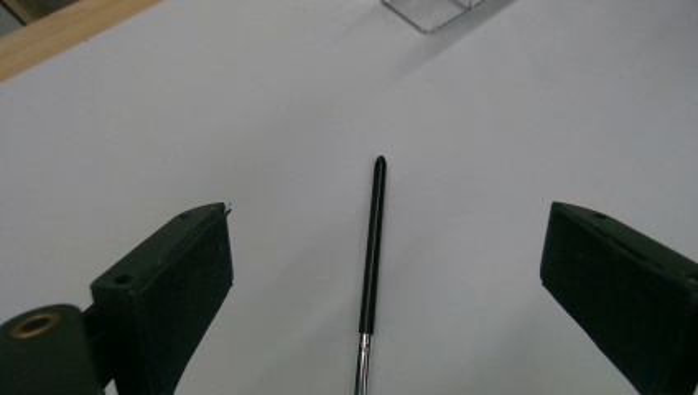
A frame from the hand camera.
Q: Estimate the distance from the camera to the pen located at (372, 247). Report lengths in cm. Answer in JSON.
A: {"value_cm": 19}
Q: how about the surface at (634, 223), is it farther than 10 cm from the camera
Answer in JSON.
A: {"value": true}
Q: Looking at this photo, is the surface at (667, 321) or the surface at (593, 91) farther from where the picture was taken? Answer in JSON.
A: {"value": "surface at (593, 91)"}
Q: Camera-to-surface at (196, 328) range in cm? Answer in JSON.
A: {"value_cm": 8}
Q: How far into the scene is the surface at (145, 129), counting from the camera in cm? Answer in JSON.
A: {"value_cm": 24}
